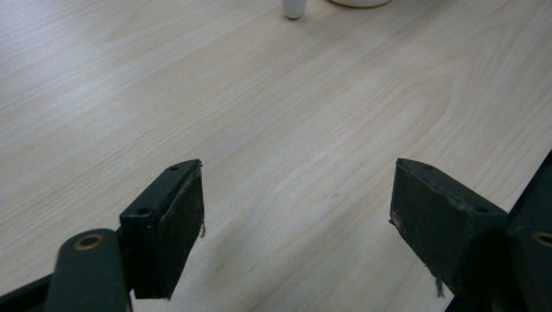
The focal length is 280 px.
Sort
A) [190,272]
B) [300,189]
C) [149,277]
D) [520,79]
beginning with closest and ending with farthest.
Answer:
[149,277]
[190,272]
[300,189]
[520,79]

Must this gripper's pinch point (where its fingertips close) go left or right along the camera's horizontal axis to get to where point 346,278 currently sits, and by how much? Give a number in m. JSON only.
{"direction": "right", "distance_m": 0.017}

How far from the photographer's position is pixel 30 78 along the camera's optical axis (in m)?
0.172

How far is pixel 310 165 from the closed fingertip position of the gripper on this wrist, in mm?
26

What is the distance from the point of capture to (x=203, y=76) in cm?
17.3

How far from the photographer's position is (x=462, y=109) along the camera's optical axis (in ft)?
0.518

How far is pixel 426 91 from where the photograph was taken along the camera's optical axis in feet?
0.543

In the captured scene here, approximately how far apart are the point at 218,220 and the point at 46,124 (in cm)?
11.3

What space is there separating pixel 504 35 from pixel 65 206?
0.938 ft

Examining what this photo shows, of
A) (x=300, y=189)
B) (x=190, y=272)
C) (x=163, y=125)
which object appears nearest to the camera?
(x=190, y=272)

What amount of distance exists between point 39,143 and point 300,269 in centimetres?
14.5

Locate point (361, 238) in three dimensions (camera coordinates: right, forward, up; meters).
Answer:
(0.036, 0.118, -0.035)

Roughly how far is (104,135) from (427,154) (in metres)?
0.166

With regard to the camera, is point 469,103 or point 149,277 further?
point 469,103

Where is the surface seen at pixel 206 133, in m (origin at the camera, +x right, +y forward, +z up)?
(-0.036, 0.148, 0.012)

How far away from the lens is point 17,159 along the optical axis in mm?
139

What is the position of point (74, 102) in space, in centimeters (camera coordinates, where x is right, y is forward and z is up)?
(-11.5, 16.1, 3.1)

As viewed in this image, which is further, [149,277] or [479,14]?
[479,14]

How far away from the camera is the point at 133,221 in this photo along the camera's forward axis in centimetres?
6.4

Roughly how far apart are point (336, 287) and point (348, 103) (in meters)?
0.098

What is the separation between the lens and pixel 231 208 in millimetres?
125

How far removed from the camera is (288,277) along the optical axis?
0.109 m

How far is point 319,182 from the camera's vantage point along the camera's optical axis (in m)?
0.132

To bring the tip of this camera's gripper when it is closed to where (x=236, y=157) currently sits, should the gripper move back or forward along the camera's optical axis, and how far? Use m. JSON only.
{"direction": "forward", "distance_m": 0.027}

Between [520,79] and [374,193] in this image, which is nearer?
[374,193]

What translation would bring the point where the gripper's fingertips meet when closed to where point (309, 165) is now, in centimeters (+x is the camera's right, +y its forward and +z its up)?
(0.6, 2.5, 0.2)
